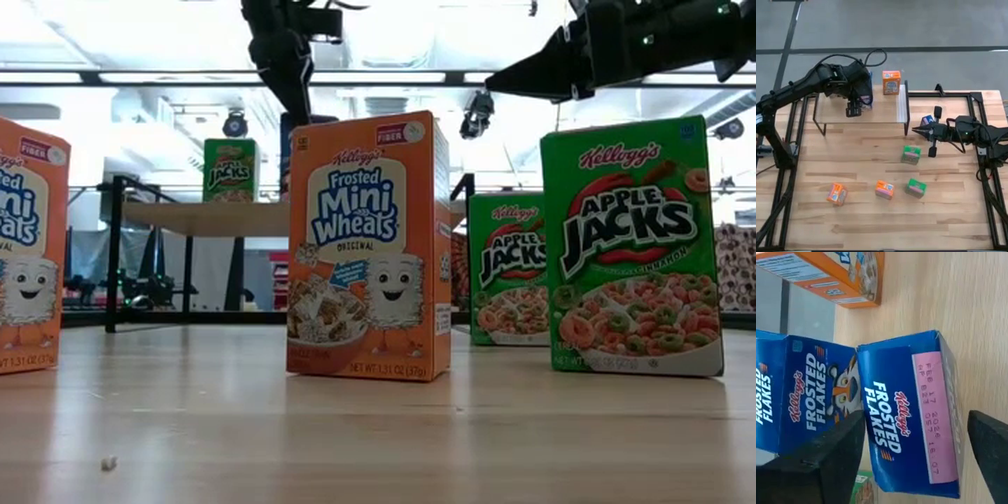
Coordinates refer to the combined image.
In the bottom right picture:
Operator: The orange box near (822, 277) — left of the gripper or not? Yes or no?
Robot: Yes
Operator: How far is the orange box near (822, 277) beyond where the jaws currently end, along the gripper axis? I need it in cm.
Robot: Estimated 8.3 cm.
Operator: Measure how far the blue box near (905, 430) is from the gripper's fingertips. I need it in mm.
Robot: It measures 14 mm.
